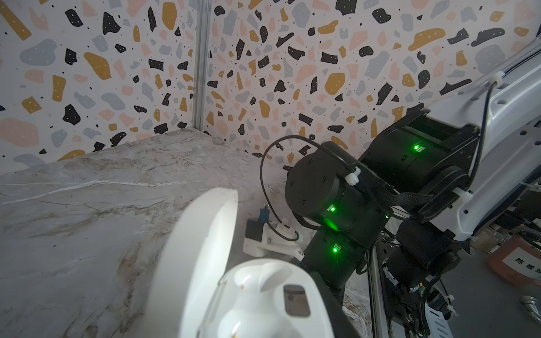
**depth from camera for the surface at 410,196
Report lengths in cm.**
17.4 centimetres

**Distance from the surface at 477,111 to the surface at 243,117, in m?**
0.673 metres

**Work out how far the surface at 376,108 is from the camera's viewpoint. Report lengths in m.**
0.590 metres

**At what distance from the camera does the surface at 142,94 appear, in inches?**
22.6 inches

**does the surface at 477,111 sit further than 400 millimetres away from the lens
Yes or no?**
no

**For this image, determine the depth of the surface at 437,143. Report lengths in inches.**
7.0 inches

